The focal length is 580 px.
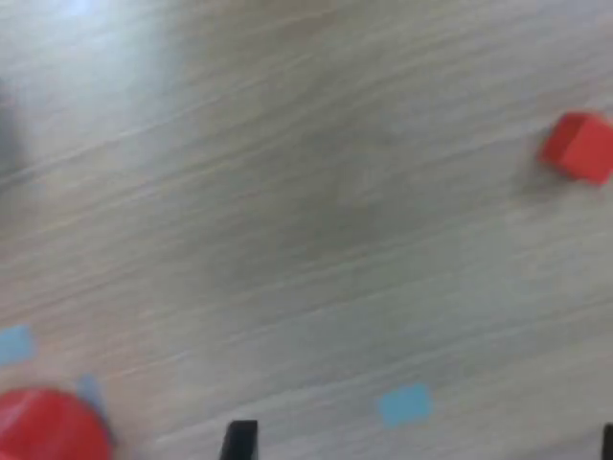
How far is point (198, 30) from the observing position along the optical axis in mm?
280

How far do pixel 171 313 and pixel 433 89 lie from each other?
0.574 ft

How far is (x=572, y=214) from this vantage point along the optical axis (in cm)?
30.3

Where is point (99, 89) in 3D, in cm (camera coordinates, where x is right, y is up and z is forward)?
(-9.9, 6.8, 28.4)

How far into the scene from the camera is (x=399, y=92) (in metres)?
0.288

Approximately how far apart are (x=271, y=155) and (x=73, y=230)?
10.7 centimetres

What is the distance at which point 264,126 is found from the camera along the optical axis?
0.289m

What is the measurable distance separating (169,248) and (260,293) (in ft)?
0.171

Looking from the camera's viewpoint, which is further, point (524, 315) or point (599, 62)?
point (524, 315)

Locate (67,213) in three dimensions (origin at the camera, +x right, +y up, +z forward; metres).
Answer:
(-0.119, 0.009, 0.295)

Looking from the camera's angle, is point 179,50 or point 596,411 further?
point 596,411

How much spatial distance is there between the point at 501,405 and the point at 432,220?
0.366 feet

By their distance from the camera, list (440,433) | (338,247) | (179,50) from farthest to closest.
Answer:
1. (440,433)
2. (338,247)
3. (179,50)

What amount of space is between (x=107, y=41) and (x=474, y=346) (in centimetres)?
24.1

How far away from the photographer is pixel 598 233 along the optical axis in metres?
0.305

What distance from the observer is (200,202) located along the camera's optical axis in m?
0.296

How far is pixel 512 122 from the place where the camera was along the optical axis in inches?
11.51

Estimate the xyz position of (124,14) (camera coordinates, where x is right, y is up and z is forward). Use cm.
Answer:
(-8.5, 10.2, 27.7)

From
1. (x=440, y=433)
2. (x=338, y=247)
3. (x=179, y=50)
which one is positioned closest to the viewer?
(x=179, y=50)

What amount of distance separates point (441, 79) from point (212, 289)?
15.6cm

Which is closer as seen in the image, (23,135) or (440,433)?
(23,135)

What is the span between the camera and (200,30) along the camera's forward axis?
0.917 feet

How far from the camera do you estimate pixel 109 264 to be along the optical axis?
30.1 cm
